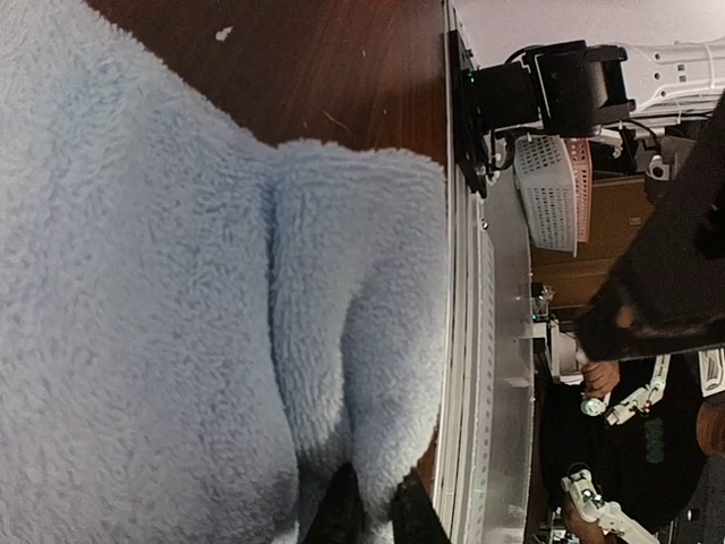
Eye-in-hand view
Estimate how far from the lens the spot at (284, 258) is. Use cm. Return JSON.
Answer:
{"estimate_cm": 8.4}
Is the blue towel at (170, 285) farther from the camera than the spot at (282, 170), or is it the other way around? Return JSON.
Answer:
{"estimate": "spot at (282, 170)"}
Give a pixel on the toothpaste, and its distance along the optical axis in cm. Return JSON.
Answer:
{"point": null, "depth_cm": null}
